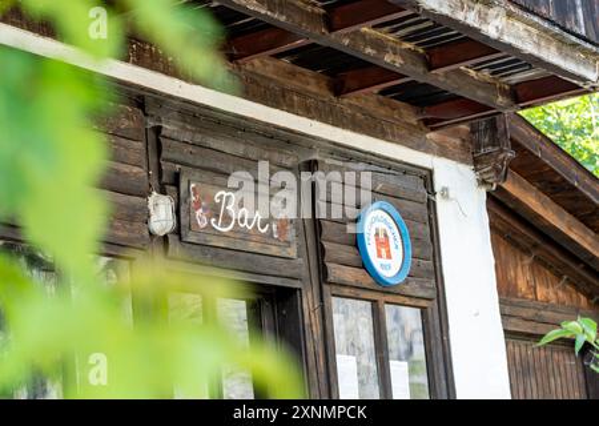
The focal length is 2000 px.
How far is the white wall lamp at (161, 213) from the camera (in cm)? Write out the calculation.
Opposite edges: (156, 191), (157, 236)
Real size ≈ 21.6 cm
Size in the image = √((157 − 156)² + (236 − 191)²) = 45 px
Distance from the camera = focal length × real size / size in the image = 2000 × 21.6 / 45 = 960.0 cm
